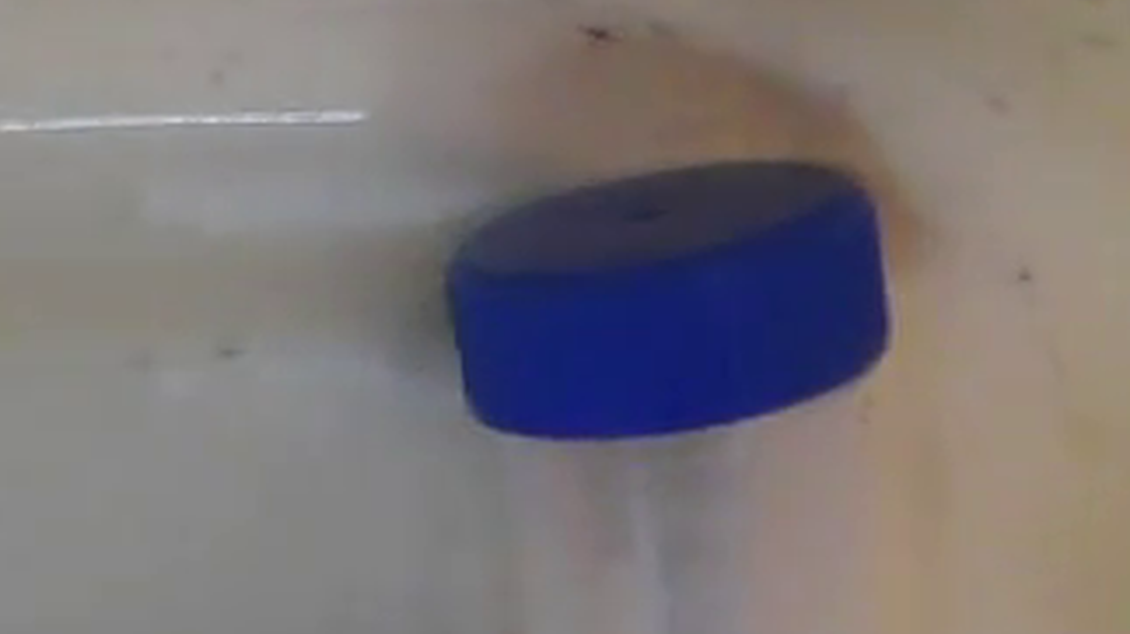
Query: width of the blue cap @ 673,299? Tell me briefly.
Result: That'd be about 1.3 inches.
